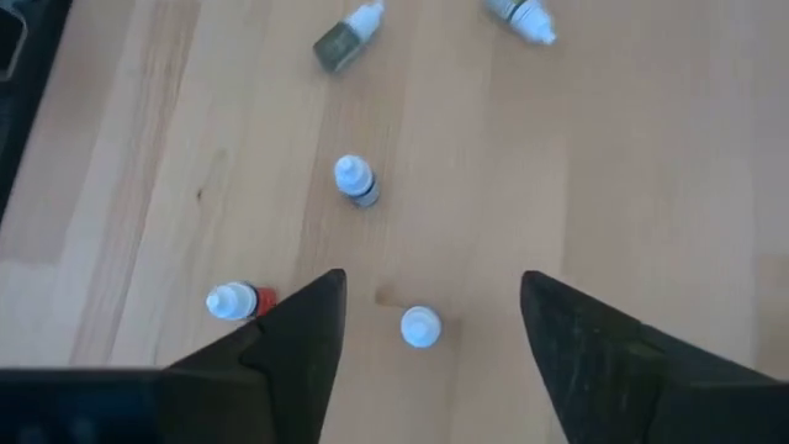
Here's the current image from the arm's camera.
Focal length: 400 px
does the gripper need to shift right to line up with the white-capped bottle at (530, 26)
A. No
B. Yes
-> B
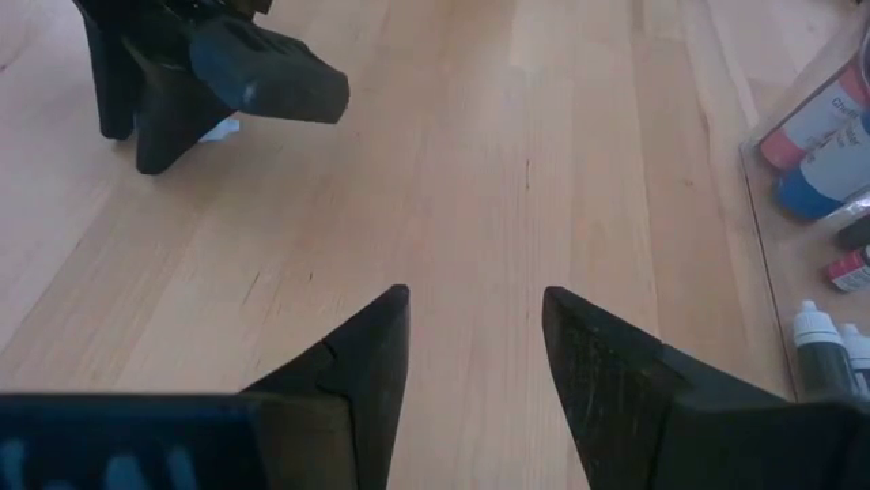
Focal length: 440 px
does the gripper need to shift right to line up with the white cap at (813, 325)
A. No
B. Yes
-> B
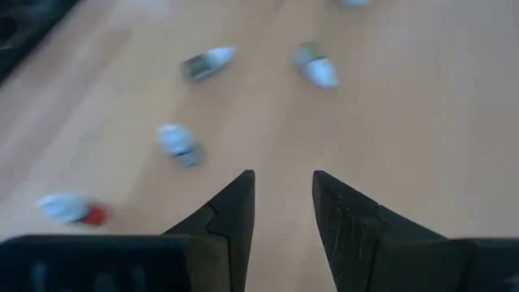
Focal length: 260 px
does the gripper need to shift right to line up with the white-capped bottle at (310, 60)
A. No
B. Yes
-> B
